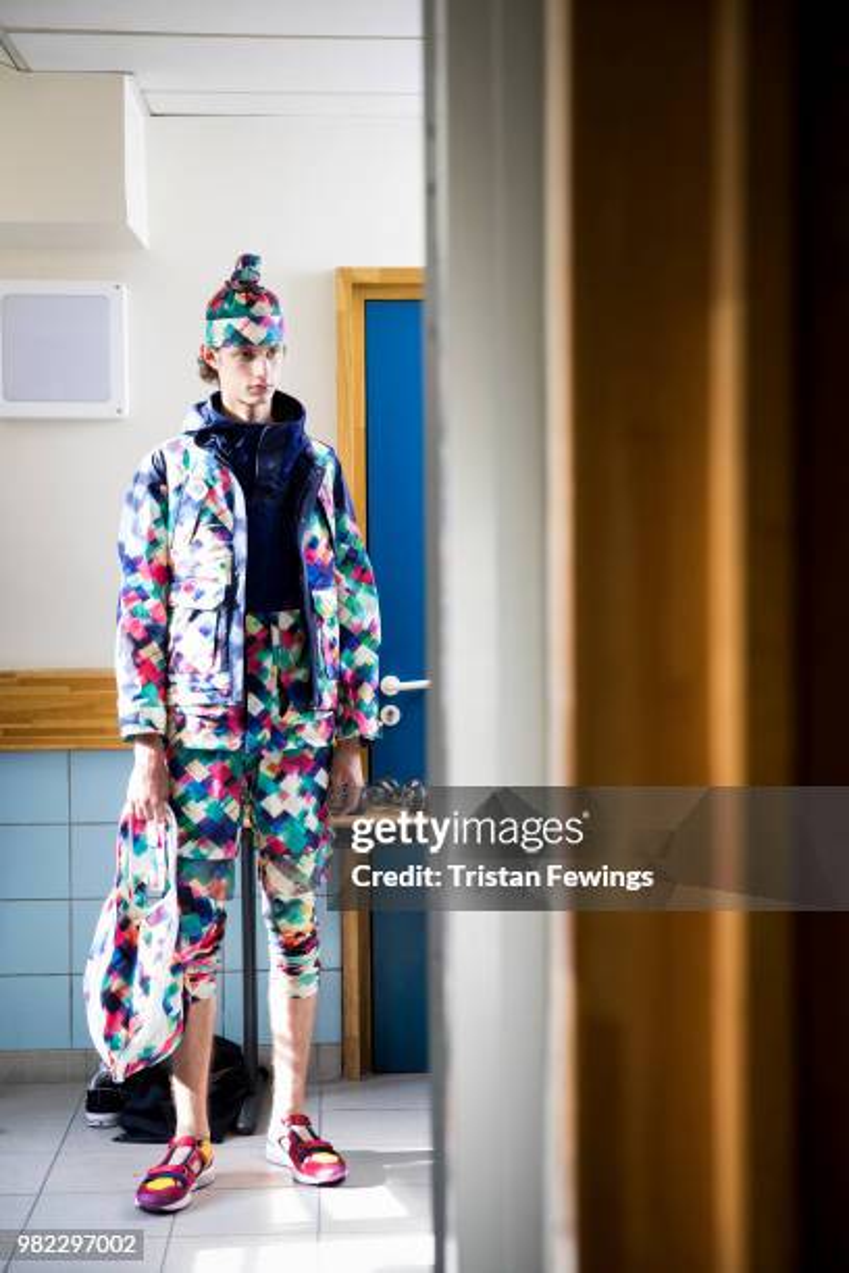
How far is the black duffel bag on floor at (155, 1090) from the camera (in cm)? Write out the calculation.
Endpoints: (121, 1089), (248, 1089)
Real size ≈ 26.0 cm
Size in the image = 248 - 121 = 127 px
Focal length ≈ 1350 px
Distance from the camera = focal length * real size / size in the image = 1350 * 26.0 / 127 = 276.4 cm
